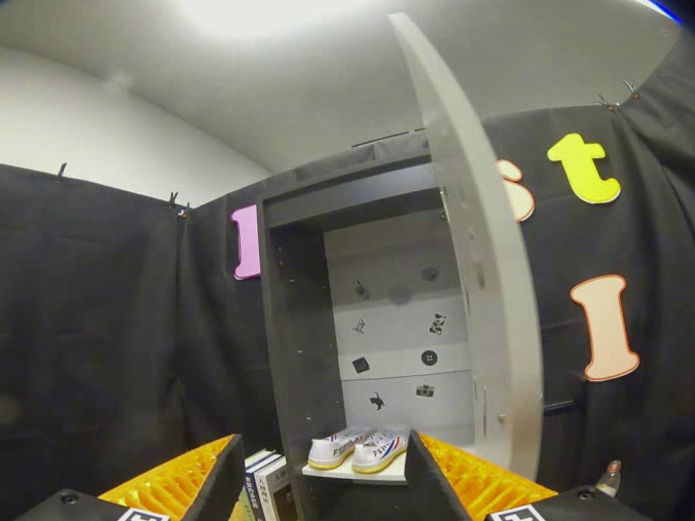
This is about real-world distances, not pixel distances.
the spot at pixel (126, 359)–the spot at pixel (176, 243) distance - 61.0 cm
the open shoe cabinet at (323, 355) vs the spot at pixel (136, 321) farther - The spot at pixel (136, 321)
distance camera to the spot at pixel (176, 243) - 131.8 cm
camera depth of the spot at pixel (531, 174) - 81.5 cm
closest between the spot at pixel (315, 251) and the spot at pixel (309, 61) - The spot at pixel (315, 251)
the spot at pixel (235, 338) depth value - 106.6 cm
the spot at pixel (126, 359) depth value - 92.8 cm
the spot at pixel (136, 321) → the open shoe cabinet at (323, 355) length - 76.2 cm
